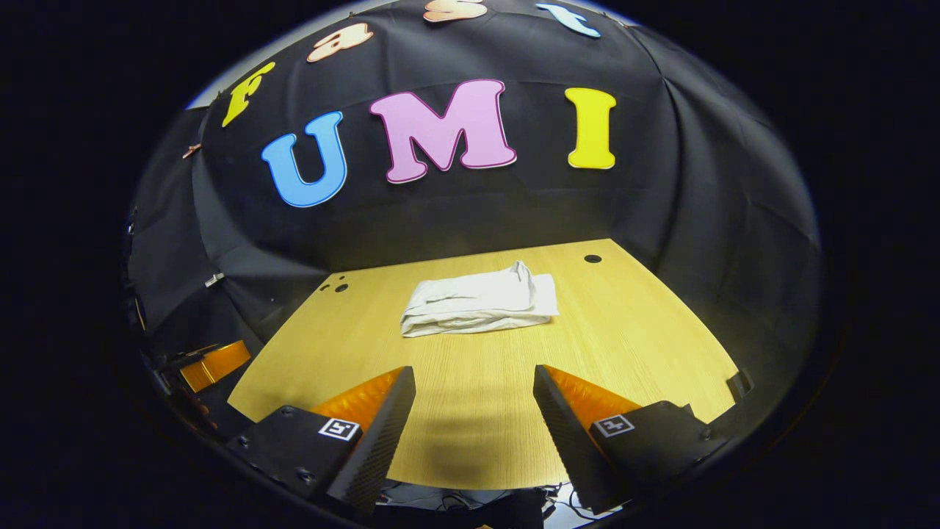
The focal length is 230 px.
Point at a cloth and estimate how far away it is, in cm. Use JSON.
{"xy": [494, 300], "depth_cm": 49.1}
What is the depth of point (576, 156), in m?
0.573
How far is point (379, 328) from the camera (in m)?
0.549
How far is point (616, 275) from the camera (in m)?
0.570
